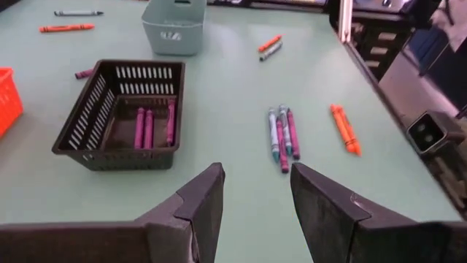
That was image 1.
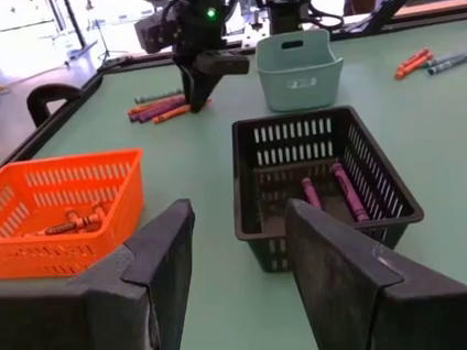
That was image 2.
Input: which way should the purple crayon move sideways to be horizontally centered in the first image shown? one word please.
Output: Right
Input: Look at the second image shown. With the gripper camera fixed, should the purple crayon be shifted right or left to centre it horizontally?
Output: Left
